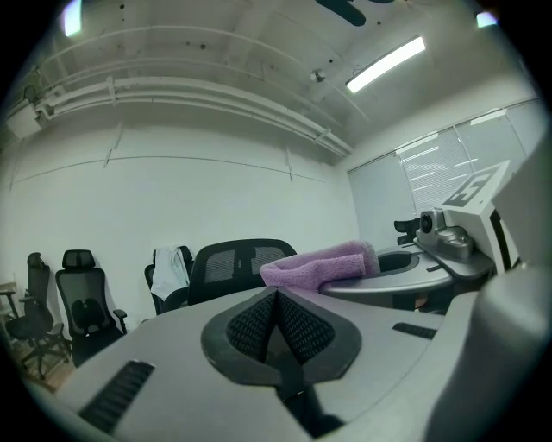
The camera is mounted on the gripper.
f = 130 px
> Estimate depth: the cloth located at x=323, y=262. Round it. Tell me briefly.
About 11 cm.
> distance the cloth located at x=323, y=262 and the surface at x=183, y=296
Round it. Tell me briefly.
Roughly 40 cm in a straight line.
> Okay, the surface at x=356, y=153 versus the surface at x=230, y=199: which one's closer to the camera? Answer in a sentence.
The closer one is the surface at x=230, y=199.
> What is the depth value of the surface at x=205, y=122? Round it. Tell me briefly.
Roughly 143 cm from the viewpoint.
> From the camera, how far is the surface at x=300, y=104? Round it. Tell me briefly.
Maybe 187 cm.
